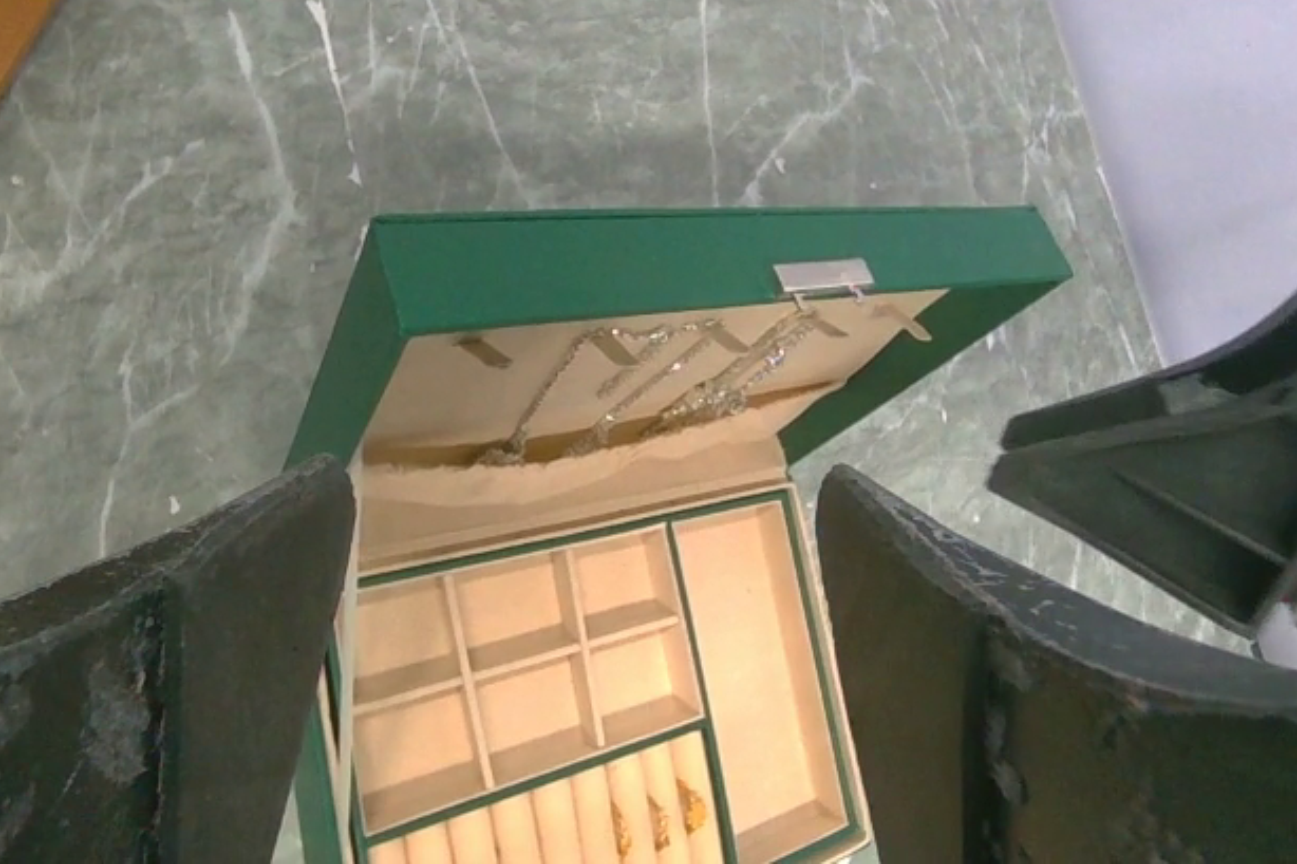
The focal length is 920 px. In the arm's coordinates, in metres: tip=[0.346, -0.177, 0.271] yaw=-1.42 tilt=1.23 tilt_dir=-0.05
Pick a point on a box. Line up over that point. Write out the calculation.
Box: pixel (592, 366)
Where the gripper would land: (288, 566)
Offset right in the image ≈ 0.059 m
Offset up in the image ≈ 0.055 m
Image right, in the arm's axes = (cos(yaw), sin(yaw)) = (cos(-1.42), sin(-1.42)) = (0.150, -0.989)
Image up, in the arm's axes = (-sin(yaw), cos(yaw)) = (0.989, 0.150)
Move = offset right * image right + offset up * image up = 0.059 * (0.150, -0.989) + 0.055 * (0.989, 0.150) = (0.063, -0.050) m
New position = tip + move = (0.346, -0.177) + (0.063, -0.050) = (0.409, -0.227) m
Distance to move = sqrt(0.063^2 + (-0.050)^2) = 0.080 m
Lined up before moving (within 0.02 m)? 0.080 >= 0.02, so no
